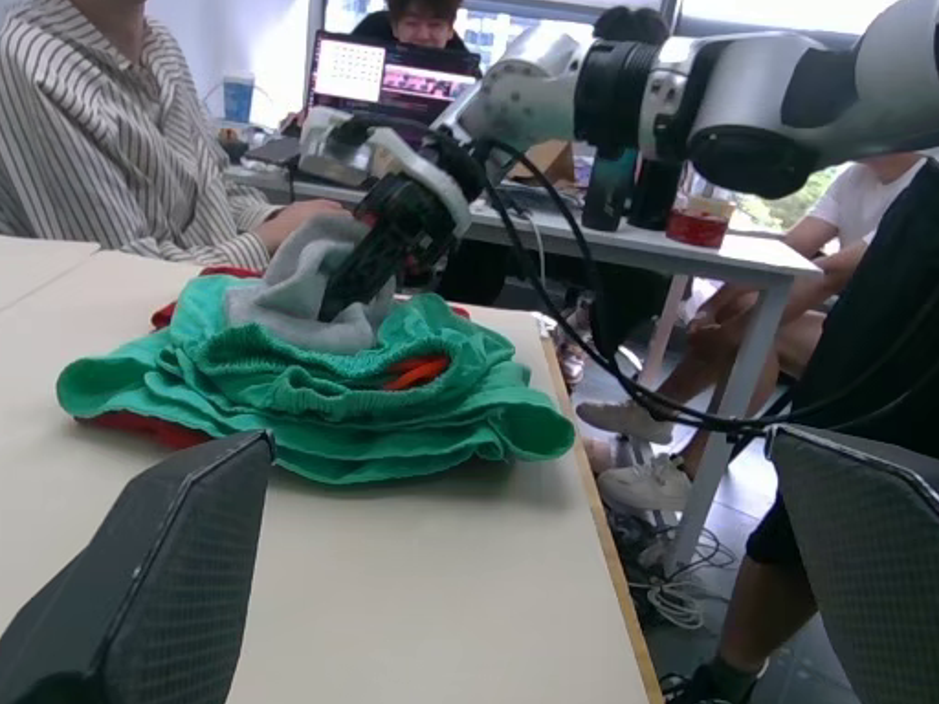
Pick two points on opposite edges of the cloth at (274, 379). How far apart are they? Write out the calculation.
Real span: about 25.1 cm
Opposite edges: (80, 361), (553, 405)
Span in the image = sqrt((553 - 80)^2 + (405 - 361)^2) = 475 px
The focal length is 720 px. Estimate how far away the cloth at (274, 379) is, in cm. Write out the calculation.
Distance = focal length * real span / span in the image = 720 * 25.1 / 475 = 38.0 cm
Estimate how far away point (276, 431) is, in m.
0.366
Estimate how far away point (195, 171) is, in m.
0.920
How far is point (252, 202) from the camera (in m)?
1.033
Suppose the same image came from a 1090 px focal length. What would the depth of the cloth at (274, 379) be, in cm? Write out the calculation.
Distance = focal length * real span / span in the image = 1090 * 25.1 / 475 = 57.6 cm
